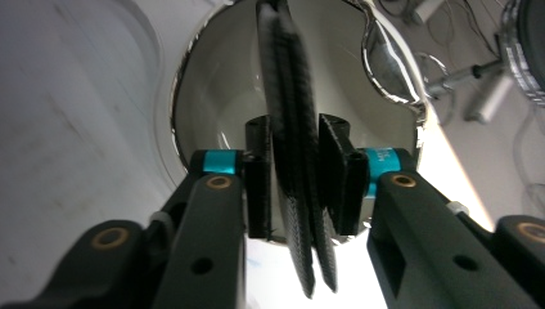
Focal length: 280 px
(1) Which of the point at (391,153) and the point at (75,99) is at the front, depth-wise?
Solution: The point at (391,153).
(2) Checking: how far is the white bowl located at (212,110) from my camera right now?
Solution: 18.6 centimeters.
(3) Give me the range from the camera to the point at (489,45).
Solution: 157.1 centimeters.
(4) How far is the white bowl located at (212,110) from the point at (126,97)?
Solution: 5.9 centimeters.
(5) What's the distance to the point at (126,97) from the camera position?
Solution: 18.6 centimeters.
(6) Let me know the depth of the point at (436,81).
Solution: 105.4 centimeters.
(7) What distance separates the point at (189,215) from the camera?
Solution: 6.4 centimeters.
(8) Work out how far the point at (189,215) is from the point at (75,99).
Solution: 16.0 centimeters.
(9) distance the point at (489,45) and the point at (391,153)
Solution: 199.7 centimeters.
